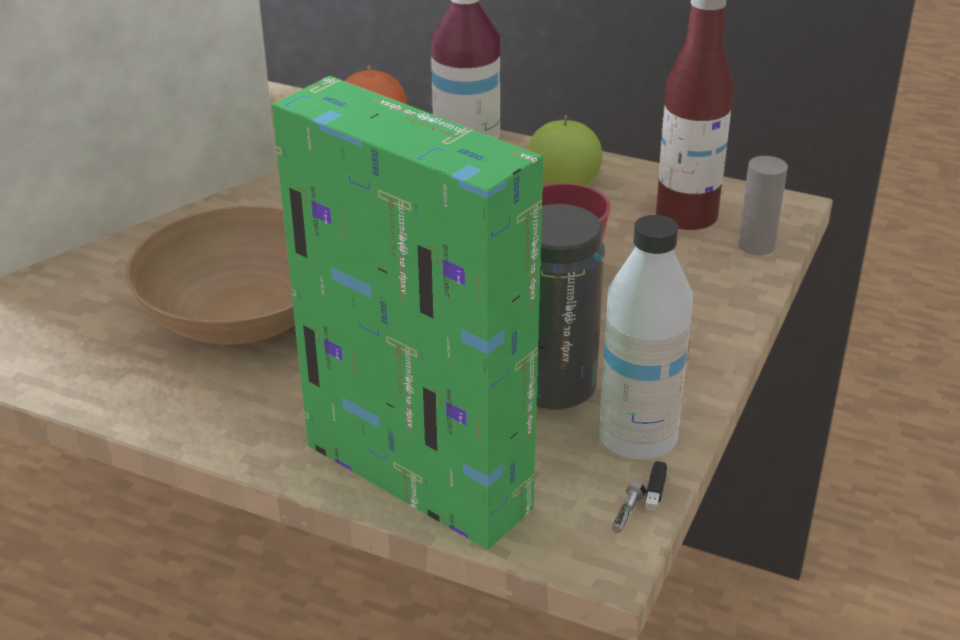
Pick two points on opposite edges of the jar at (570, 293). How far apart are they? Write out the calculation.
True size ≈ 15.9 cm
Opposite edges: (568, 407), (573, 206)
Size in pixels = sqrt((573 - 568)^2 + (407 - 206)^2) = 201 px
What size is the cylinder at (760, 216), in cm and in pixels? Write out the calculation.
True size ≈ 9.1 cm
Opposite edges: (755, 254), (769, 156)
Size in pixels = sqrt((769 - 755)^2 + (254 - 156)^2) = 99 px
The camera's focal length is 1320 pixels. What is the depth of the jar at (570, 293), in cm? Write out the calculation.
Distance = focal length * true size / size in pixels = 1320 * 15.9 / 201 = 104.4 cm
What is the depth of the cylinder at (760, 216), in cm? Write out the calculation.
Distance = focal length * true size / size in pixels = 1320 * 9.1 / 99 = 121.3 cm
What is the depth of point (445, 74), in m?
1.309
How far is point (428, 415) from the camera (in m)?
0.886
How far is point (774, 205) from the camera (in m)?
1.189
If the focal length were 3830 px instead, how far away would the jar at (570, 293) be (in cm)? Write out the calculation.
Distance = focal length * true size / size in pixels = 3830 * 15.9 / 201 = 303.0 cm
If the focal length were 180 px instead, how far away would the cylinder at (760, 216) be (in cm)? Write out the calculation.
Distance = focal length * true size / size in pixels = 180 * 9.1 / 99 = 16.5 cm
